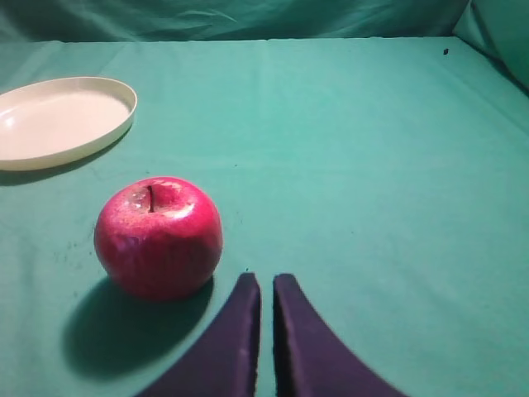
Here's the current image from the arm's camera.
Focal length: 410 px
The picture puts the apple at a depth of 227 mm.
The real width of the apple is roughly 74 mm.
